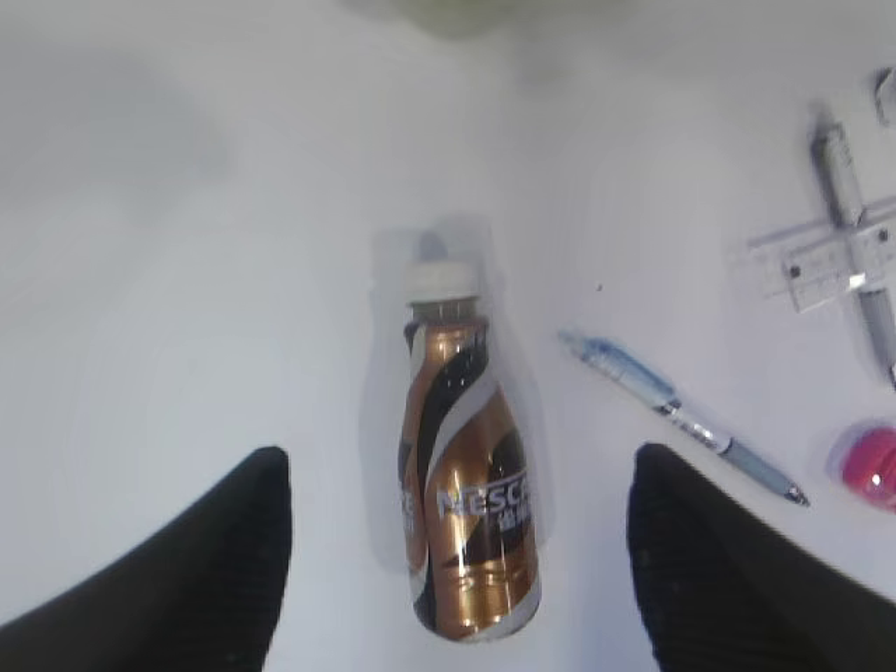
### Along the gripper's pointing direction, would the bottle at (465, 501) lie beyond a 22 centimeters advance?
No.

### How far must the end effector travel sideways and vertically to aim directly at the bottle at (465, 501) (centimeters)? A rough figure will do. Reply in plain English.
You'd go 0 centimeters right and 10 centimeters down.

